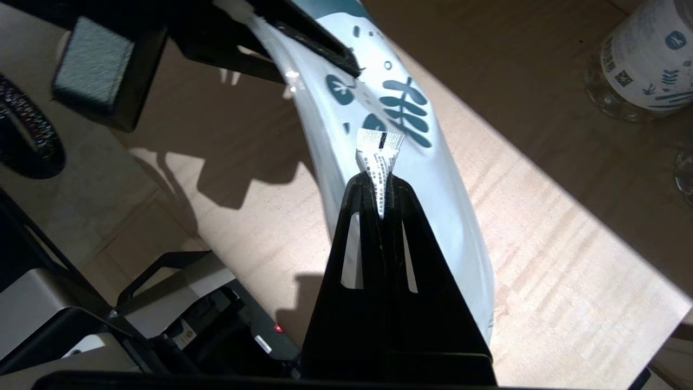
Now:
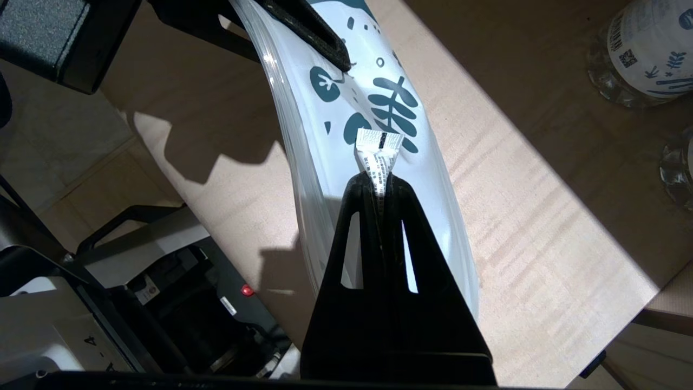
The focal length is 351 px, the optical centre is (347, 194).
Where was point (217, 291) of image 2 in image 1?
[251, 329]
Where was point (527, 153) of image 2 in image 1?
[537, 177]
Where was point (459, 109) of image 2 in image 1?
[465, 143]
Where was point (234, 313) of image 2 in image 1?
[269, 351]
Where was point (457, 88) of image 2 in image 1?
[461, 122]
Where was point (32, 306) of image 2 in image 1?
[86, 364]
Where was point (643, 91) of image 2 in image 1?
[644, 106]
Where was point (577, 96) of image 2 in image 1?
[580, 116]
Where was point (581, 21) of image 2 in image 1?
[574, 44]
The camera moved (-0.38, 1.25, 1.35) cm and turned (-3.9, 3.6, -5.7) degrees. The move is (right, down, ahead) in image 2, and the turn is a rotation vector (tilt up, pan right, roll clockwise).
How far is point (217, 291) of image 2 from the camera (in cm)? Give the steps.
Same point in image 1: (251, 329)
Lens distortion: small
Corrected for the turn = (251, 329) rotated by (3.9, -3.6, 5.7) degrees = (218, 294)
Parallax in y = 294 − 291 = 3 px, too small to triangulate
Estimated depth ≈ 75.1 cm
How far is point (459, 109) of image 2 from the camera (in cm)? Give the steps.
Same point in image 1: (465, 143)
Lens distortion: small
Corrected for the turn = (465, 143) rotated by (3.9, -3.6, 5.7) degrees = (448, 130)
Parallax in y = 130 − 109 = 21 px
Pixels from centre = 130 − 194 = -64 px
Depth = (focal length × move down − pixels from centre × move ahead) / parallax = (351 × 1.25 − (-64) × 1.35) / 21 = (438.75 − (-86.4)) / 21 = 525.15 / 21 = 25.0 cm
